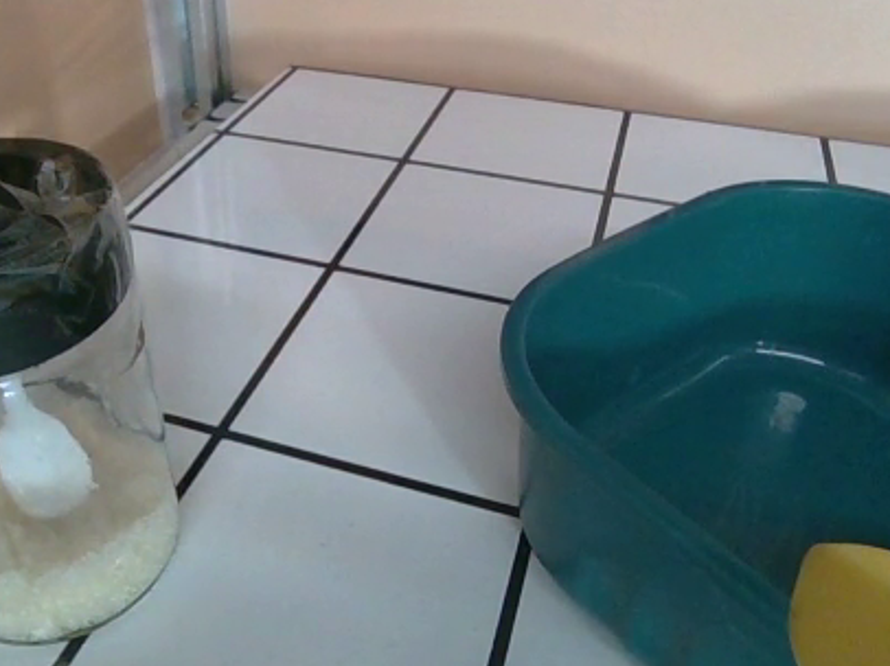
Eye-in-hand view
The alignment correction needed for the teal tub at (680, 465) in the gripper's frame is 0.10 metres right and 0.09 metres down.
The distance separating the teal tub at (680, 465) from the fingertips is 0.19 metres.
